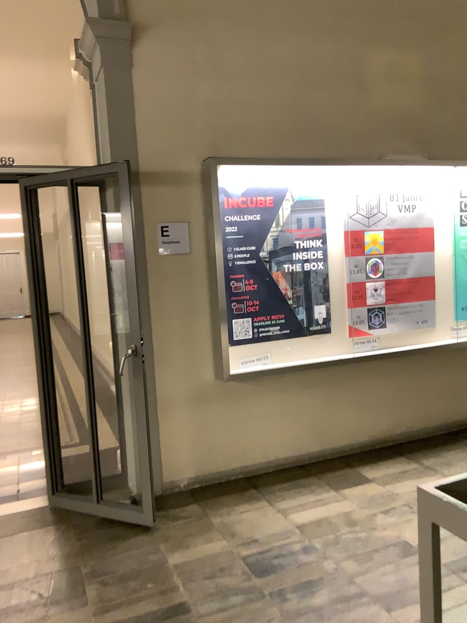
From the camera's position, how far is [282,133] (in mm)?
3691

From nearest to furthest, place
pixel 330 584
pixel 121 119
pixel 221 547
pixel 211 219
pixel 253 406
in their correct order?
pixel 330 584 → pixel 221 547 → pixel 121 119 → pixel 211 219 → pixel 253 406

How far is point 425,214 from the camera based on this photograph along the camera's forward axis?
4145mm

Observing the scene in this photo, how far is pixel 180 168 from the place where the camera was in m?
3.44

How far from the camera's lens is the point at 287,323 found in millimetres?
3744

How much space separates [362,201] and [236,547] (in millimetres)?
2558

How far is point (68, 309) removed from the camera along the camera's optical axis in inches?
138

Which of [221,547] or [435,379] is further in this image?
[435,379]

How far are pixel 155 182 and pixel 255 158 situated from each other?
75cm

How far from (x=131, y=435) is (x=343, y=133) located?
2.62 meters

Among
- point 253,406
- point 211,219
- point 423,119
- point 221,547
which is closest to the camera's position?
point 221,547

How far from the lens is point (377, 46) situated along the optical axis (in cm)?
393

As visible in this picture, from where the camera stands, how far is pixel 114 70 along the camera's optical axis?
322 cm

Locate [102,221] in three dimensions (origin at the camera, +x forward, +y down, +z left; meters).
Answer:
(3.17, -0.51, 0.80)

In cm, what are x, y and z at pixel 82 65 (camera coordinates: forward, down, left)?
(354, -163, 102)

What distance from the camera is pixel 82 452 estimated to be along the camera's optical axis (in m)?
3.36

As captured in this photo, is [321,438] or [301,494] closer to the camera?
[301,494]

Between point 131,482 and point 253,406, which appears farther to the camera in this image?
point 253,406

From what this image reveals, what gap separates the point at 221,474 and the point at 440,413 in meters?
2.00

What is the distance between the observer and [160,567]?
2.62 m

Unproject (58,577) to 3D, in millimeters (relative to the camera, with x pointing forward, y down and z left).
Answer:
(2574, 1350, 864)

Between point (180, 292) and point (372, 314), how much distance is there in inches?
60.2

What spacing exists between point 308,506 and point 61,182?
8.20 feet
